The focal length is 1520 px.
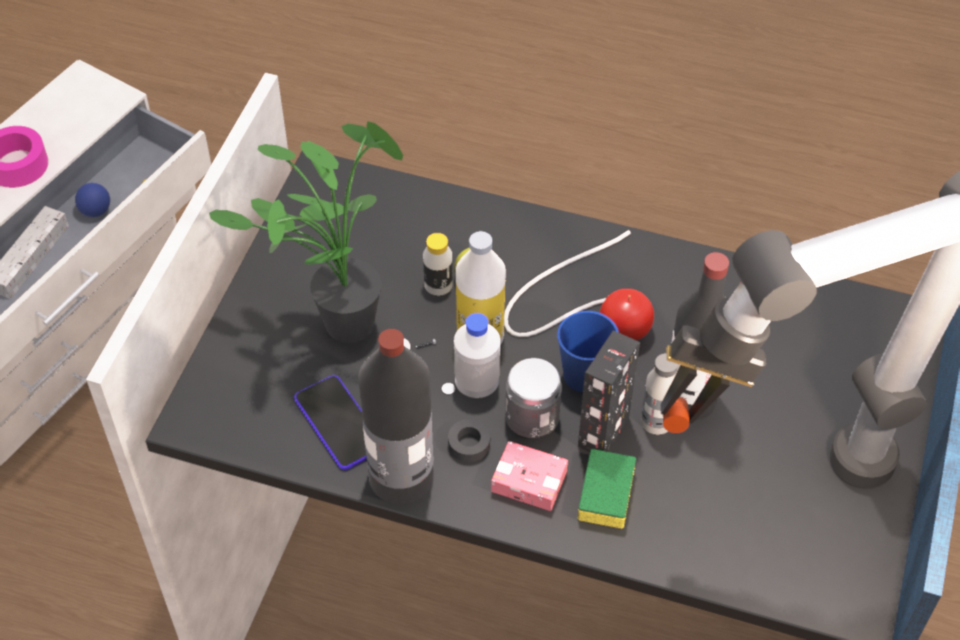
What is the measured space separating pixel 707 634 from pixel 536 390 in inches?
42.92

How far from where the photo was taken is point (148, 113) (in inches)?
118.47

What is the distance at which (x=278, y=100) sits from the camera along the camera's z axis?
7.741ft

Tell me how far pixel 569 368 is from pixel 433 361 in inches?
8.02

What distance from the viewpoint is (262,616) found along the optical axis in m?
2.940

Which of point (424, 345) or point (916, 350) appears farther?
point (424, 345)

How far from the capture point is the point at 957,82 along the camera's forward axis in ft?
12.578

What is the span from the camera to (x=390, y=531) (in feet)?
10.017

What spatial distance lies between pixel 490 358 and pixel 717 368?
0.416 m

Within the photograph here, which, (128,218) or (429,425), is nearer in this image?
(429,425)

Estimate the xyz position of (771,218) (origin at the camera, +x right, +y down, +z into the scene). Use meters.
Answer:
(0.682, -0.237, 3.558)

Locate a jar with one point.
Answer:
[533, 398]

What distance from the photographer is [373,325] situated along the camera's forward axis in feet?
7.211

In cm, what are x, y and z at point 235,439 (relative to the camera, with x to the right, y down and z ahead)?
(-33.6, 16.4, 209.1)

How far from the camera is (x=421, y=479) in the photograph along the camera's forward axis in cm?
200.0

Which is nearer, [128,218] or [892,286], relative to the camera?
[128,218]

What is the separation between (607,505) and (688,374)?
31.5 cm

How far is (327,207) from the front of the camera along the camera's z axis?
206.7 cm
